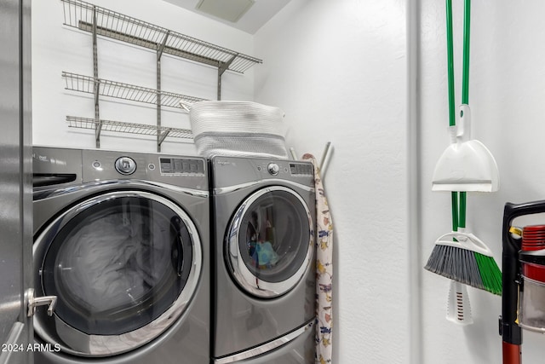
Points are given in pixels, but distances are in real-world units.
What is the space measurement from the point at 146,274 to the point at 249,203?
51 cm

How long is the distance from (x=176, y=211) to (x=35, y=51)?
137cm

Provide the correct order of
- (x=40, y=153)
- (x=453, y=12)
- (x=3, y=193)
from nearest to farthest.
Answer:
(x=3, y=193) → (x=40, y=153) → (x=453, y=12)

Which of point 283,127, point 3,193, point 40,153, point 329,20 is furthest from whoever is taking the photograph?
point 283,127

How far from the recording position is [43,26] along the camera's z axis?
156 cm

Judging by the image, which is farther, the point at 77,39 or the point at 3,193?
the point at 77,39

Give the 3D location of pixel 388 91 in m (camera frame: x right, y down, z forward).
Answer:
(0.54, -0.42, 1.24)

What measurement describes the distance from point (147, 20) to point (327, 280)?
2.05 meters

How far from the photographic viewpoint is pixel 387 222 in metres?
1.23

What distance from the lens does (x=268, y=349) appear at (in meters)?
1.29

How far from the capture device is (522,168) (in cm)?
90

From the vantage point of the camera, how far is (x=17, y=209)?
0.56 m

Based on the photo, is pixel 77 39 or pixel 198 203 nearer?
pixel 198 203

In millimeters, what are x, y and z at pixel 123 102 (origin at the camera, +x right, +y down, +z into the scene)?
(-1001, -531, 1789)

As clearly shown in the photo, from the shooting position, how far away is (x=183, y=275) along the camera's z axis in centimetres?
108

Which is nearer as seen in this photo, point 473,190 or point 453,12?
point 473,190

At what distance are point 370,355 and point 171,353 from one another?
921 millimetres

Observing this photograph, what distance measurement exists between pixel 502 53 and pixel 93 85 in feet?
6.79

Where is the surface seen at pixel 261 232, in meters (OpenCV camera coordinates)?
(-0.05, 0.25, 1.32)

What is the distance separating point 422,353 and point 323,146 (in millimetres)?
1102

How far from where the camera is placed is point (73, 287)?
0.91 metres

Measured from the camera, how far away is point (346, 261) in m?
1.42

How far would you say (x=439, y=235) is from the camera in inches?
43.9
